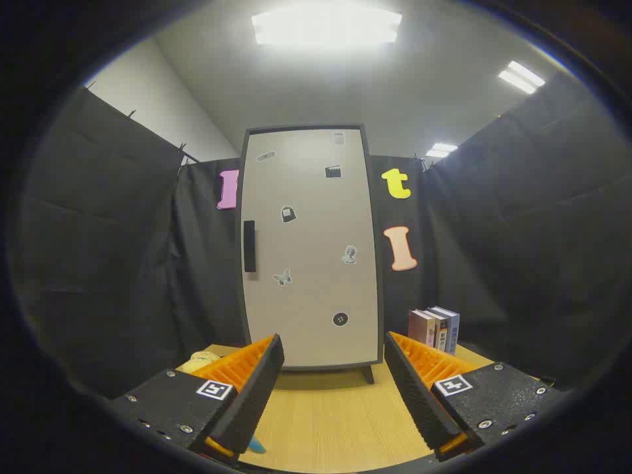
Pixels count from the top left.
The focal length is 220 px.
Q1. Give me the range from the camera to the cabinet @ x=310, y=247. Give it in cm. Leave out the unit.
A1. 51.3

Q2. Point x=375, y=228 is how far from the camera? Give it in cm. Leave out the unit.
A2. 51.9

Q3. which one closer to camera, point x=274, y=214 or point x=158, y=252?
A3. point x=274, y=214

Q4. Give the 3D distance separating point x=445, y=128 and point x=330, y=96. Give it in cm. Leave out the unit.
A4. 169.4

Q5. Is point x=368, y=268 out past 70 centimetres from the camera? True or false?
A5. False.

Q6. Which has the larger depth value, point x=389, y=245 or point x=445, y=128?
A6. point x=445, y=128

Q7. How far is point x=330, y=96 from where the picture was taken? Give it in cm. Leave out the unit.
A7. 202.4

